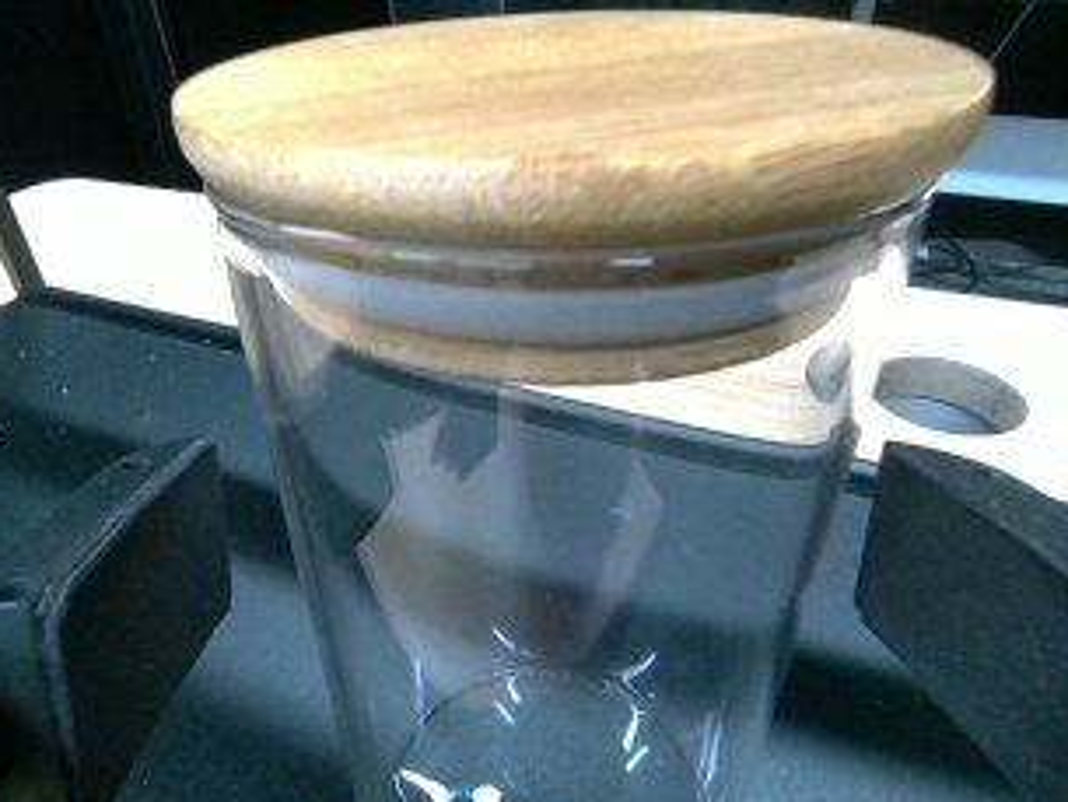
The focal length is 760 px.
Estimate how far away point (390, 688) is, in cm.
8.3
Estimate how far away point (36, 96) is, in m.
1.182
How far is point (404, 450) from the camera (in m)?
0.062
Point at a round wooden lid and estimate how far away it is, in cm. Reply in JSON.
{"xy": [576, 131], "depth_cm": 4.8}
